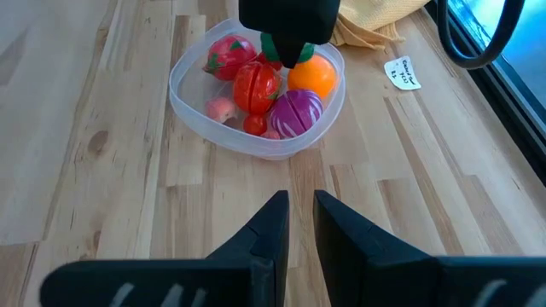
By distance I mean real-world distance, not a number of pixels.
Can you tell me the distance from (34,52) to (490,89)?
23.69 inches

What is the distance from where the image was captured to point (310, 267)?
0.795 feet

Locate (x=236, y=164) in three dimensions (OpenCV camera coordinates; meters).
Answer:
(-0.043, 0.009, 0.290)

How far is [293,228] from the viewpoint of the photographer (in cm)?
26.0

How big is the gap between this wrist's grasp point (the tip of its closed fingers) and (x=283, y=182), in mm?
175

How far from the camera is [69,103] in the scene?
31.6 centimetres

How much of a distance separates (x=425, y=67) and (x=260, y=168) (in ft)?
0.941

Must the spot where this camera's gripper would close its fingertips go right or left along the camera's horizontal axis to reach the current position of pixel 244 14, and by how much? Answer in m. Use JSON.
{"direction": "left", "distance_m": 0.032}

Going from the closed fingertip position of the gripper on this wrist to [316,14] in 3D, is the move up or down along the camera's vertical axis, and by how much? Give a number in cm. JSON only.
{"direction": "up", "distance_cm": 10.8}

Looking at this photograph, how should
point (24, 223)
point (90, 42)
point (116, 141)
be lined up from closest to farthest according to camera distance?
point (24, 223), point (116, 141), point (90, 42)

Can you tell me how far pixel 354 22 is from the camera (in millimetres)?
400

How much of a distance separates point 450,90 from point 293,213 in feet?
0.926

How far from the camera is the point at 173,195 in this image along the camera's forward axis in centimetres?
26.8

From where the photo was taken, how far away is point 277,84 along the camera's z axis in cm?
29.6

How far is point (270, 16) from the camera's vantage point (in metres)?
0.177

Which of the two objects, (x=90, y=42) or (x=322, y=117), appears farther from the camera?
(x=90, y=42)

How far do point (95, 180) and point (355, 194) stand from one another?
0.852 feet

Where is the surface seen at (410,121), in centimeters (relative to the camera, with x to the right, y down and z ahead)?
(16.3, -4.2, 33.8)

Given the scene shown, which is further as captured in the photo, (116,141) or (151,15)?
(151,15)

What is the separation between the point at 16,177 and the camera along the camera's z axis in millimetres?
266

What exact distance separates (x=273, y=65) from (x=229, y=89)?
69mm

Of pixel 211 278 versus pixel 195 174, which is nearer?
pixel 211 278

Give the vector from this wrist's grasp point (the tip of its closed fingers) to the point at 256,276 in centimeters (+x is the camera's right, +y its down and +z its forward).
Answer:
(-1.4, -0.1, -7.0)

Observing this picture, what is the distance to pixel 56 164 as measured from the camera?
0.276m

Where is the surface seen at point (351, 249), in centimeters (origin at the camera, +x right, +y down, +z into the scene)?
(1.7, 2.2, 6.5)

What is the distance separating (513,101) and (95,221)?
19.22 inches

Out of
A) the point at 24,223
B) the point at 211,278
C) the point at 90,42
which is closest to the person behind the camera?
the point at 211,278
